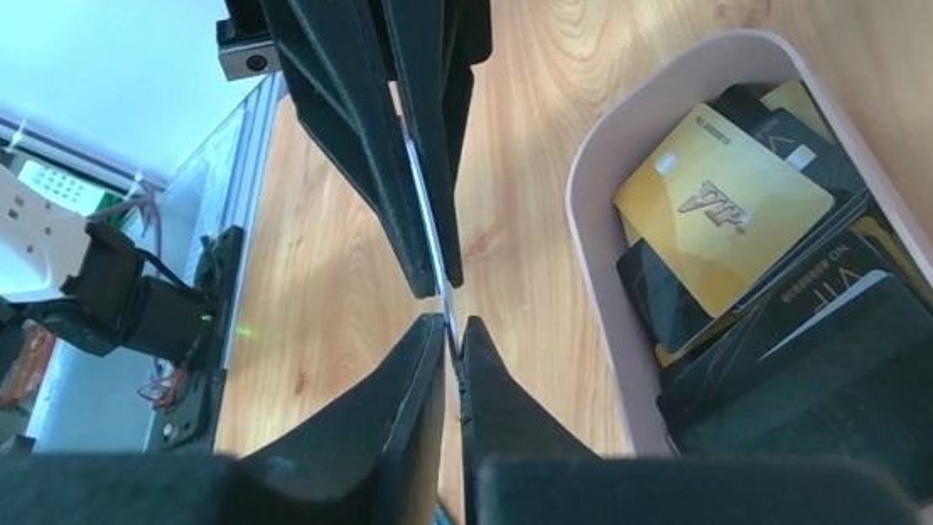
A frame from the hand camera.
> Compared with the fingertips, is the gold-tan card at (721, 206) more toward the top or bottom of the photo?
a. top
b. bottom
a
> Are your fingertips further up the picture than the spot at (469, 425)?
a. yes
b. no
a
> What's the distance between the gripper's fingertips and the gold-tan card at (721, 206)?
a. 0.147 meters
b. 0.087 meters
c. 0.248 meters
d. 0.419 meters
a
